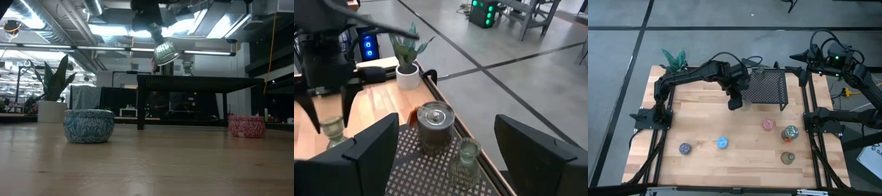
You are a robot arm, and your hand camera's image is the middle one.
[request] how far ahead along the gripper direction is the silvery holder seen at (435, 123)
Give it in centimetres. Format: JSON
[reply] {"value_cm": 22.1}
